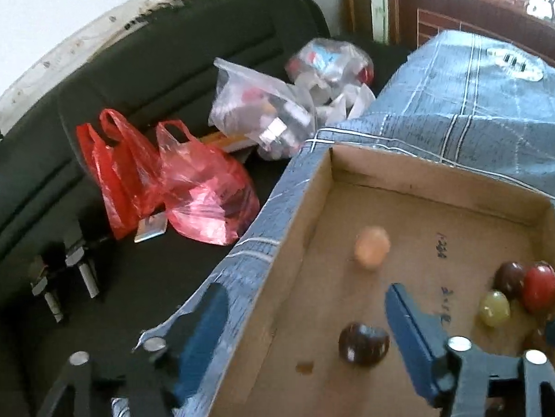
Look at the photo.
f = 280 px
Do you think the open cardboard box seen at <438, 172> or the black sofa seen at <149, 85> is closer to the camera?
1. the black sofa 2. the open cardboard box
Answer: 2. the open cardboard box
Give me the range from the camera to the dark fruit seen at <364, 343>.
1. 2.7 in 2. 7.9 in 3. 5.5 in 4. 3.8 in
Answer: 3. 5.5 in
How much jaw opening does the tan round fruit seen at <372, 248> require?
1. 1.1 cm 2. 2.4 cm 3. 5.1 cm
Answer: 2. 2.4 cm
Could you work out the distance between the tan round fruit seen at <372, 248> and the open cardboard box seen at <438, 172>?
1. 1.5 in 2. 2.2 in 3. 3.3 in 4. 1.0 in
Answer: 3. 3.3 in
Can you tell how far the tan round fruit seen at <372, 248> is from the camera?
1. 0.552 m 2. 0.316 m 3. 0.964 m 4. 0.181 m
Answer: 4. 0.181 m
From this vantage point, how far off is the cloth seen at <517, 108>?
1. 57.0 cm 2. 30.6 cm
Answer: 2. 30.6 cm
